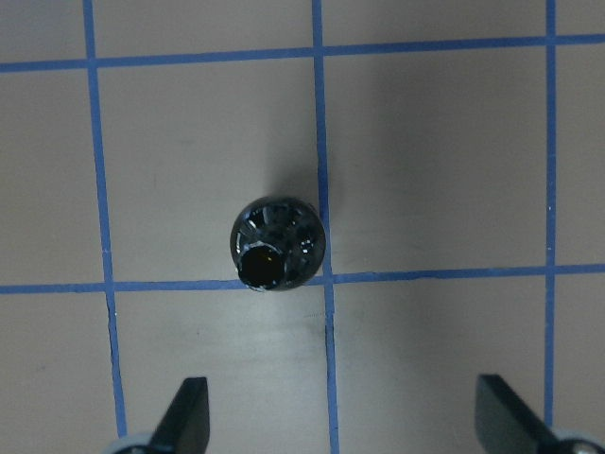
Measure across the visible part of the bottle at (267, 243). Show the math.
Actual size ~ 7.0 cm
Endpoints: (231, 245), (324, 241)
Apparent size = sqrt((324 - 231)**2 + (245 - 241)**2) = 93 px
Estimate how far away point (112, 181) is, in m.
0.470
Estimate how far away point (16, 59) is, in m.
0.459
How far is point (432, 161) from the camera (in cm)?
46.2
